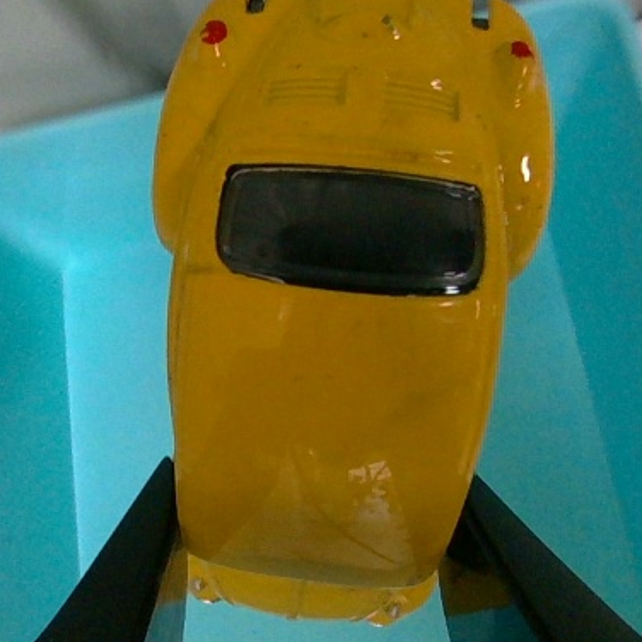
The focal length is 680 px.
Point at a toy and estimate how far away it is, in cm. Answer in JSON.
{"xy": [345, 277], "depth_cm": 6.8}
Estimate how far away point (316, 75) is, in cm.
7.3
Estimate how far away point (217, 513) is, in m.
0.076
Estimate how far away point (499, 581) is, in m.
0.071
